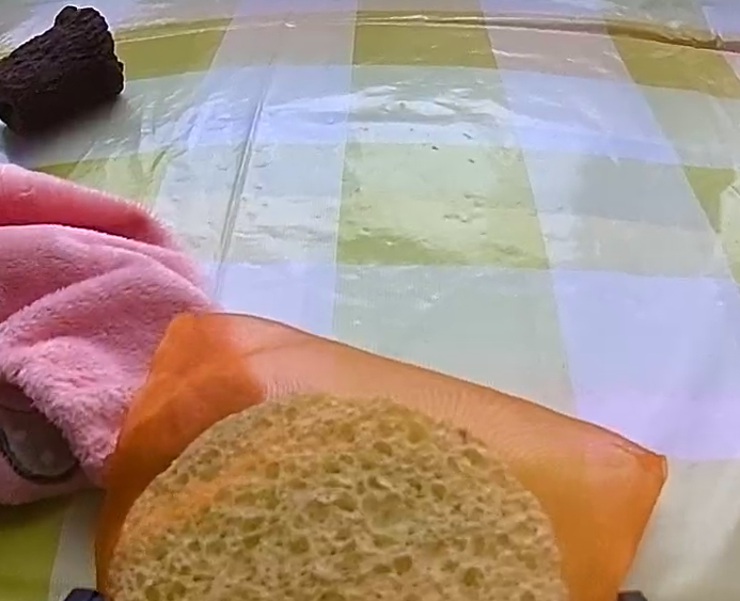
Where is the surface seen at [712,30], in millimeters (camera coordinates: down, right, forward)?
(-139, 164, 273)

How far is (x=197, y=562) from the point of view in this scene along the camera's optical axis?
0.094 meters

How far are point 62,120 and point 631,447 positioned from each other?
8.73 inches

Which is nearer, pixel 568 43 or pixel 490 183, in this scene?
pixel 490 183

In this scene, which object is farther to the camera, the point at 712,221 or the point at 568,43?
the point at 568,43

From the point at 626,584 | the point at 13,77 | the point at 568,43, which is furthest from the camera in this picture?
the point at 568,43

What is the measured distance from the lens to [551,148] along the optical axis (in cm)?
20.9

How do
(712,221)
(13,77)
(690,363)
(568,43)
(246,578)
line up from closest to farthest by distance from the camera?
(246,578) → (690,363) → (712,221) → (13,77) → (568,43)

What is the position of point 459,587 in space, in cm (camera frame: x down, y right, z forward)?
(4.2, 1.4, 9.1)

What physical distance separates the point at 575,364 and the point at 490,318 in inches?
0.92

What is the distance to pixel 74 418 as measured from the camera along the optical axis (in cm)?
11.4

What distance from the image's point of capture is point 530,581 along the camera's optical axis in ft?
0.304

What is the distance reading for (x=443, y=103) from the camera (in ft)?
0.741

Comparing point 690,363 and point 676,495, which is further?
point 690,363

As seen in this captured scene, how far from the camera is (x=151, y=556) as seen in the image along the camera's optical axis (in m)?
0.095

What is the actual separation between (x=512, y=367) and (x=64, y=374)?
9.7 cm

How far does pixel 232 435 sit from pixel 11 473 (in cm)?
5.4

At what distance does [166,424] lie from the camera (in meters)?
0.113

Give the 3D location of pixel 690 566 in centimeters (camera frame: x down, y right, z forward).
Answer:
(5.2, 6.7, 11.7)

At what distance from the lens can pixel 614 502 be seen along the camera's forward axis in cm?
11.2

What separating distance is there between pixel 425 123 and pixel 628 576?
156 mm

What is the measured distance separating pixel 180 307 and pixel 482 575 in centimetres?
8.5

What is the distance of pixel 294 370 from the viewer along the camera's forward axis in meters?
0.124
